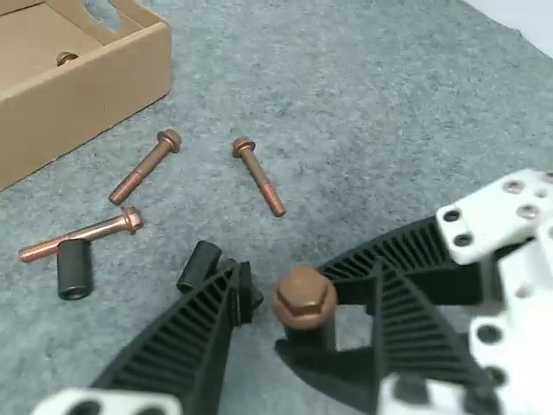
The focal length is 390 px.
What depth does the camera see point (x=412, y=20) at?
[A] 388 mm
[B] 835 mm
[C] 180 mm
[D] 84 mm
A
What's the depth of the short black cylindrical sleeve at (x=200, y=265) in this frame?
[A] 335 mm
[B] 534 mm
[C] 210 mm
C
Give an estimate of the distance between point (x=530, y=156) and the short black cylindrical sleeve at (x=200, y=265).
[A] 164 mm
[B] 317 mm
[C] 44 mm
[D] 85 mm
B
Distance of point (x=340, y=392) from the lens?
[A] 12 mm
[B] 51 mm
[C] 25 mm
[D] 104 mm
D
Point (x=40, y=137): less than 90 mm from camera?
[A] Yes
[B] No
B
